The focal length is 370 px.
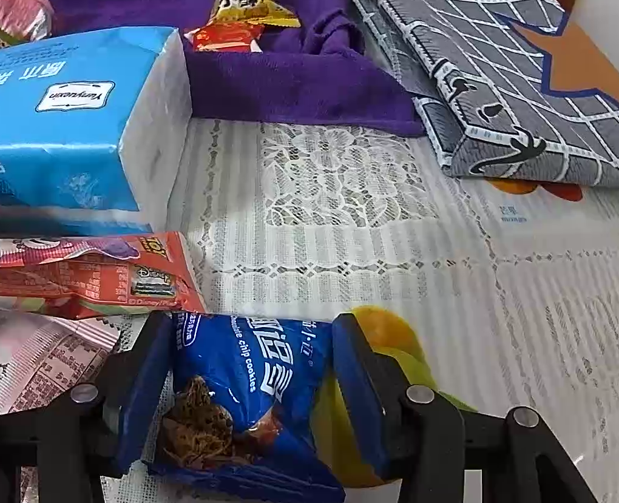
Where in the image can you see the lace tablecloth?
[427,300]

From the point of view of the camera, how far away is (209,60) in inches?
6.27

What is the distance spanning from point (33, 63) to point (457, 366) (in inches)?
8.11

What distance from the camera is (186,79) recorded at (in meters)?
0.159

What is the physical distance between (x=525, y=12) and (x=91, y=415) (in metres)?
0.441

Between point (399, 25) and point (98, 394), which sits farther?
point (399, 25)

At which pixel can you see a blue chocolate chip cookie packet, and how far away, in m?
(245, 403), 0.094 m

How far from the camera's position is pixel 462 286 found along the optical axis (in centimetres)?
14.5

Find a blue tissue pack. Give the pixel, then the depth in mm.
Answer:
(33,130), 92 mm

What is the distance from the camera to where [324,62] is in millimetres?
166

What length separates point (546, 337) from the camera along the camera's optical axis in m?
0.135

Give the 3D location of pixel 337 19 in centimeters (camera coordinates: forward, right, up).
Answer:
(19.2, 2.1, 13.6)

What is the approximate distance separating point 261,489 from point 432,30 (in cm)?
23.0

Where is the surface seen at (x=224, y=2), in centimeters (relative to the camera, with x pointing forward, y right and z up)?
(22.1, -5.6, 17.9)

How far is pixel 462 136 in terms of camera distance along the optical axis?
16.0cm

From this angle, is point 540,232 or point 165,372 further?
point 540,232

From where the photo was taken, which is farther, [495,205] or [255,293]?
[495,205]

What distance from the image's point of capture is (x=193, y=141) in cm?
17.4

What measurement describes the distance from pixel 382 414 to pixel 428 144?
0.157 m

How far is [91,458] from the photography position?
0.056 m

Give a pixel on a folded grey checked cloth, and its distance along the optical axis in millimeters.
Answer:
[488, 45], 237 millimeters
